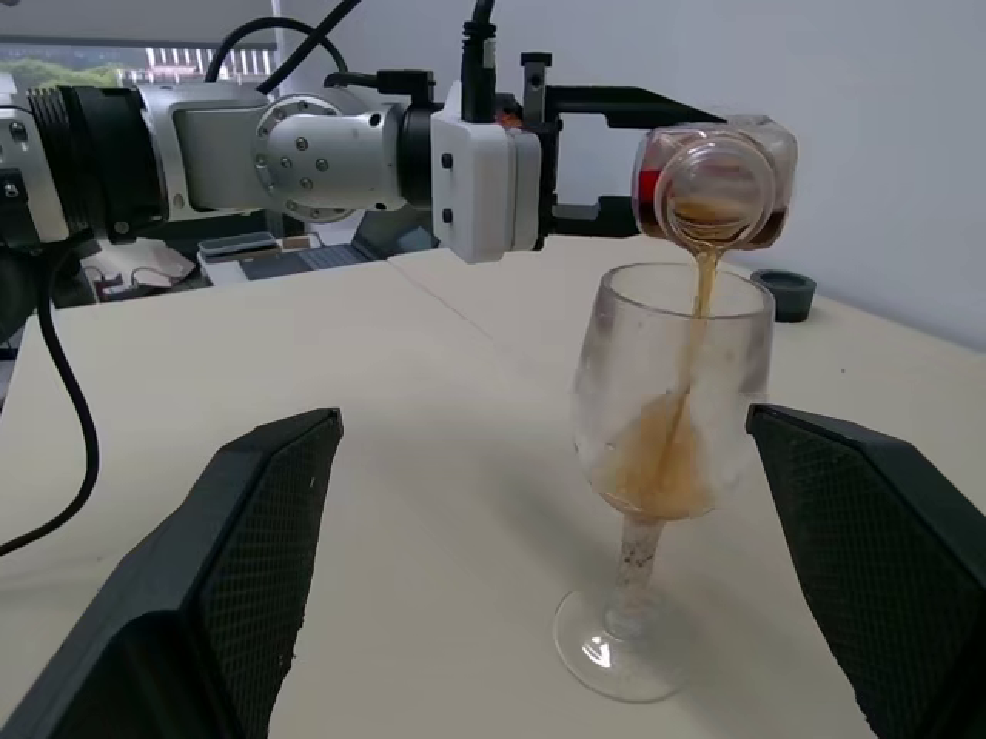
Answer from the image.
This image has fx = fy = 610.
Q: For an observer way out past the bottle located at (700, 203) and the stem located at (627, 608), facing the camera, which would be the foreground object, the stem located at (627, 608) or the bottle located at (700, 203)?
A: The stem
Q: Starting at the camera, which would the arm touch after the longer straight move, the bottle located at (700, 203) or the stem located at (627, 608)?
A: The stem
